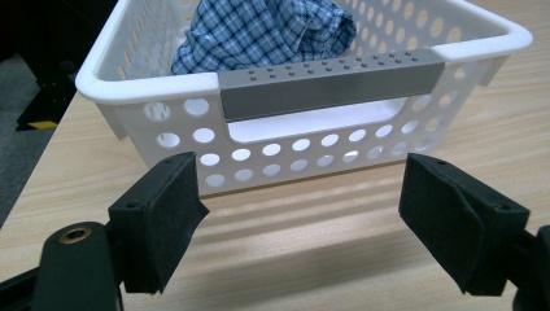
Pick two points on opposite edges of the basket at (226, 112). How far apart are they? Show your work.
Physical size ≈ 15.6 cm
Opposite edges: (84, 97), (467, 97)
Size in pixels = 467 − 84 = 383 px
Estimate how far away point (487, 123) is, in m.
0.184
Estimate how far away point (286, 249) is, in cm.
12.7
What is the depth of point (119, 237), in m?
0.065
